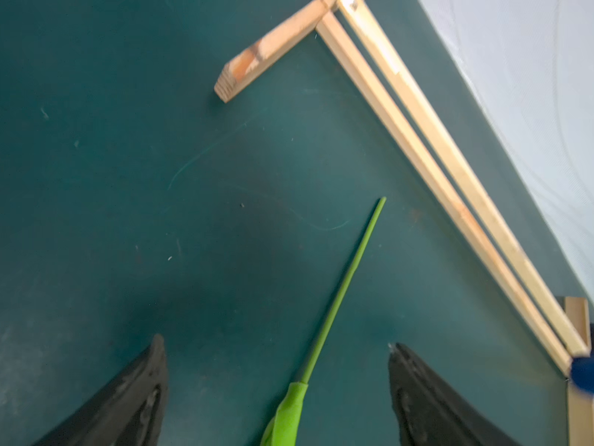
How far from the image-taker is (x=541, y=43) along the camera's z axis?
367 millimetres

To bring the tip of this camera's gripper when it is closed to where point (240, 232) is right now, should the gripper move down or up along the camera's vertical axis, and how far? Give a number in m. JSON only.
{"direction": "up", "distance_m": 0.043}

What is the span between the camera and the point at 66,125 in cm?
11.6

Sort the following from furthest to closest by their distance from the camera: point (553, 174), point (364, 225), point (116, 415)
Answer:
point (553, 174)
point (364, 225)
point (116, 415)

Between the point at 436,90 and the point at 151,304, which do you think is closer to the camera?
the point at 151,304

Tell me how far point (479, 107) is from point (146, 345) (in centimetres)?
53.7

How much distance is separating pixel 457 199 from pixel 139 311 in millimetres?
310

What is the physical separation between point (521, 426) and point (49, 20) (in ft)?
1.729

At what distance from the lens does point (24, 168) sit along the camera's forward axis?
105mm

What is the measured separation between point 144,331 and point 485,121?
0.537 meters

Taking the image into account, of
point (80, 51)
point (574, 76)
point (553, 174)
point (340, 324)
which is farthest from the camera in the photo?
point (553, 174)

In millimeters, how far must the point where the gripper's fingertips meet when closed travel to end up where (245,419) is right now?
75

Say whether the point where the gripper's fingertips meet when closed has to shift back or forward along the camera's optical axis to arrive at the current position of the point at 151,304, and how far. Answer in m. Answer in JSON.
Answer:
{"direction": "forward", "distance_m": 0.028}

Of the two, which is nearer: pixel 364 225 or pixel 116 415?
pixel 116 415

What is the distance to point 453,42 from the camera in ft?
1.331

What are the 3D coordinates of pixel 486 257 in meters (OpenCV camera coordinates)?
(0.223, 0.038, 0.313)

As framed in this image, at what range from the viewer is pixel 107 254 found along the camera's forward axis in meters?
0.117

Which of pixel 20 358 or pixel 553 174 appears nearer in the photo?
pixel 20 358

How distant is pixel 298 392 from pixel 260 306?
53mm

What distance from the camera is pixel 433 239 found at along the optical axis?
0.276 meters

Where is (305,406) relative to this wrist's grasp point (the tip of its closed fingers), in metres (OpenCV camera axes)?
(0.012, 0.061, 0.066)

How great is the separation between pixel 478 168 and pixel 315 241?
1.068 ft

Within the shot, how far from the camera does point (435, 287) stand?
0.263 meters

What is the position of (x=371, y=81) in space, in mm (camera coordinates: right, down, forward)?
(70, -127, 240)

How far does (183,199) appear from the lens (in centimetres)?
14.1

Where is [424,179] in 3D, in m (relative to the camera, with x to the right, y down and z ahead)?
(0.140, -0.045, 0.285)

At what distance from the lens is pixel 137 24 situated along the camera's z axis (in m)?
0.141
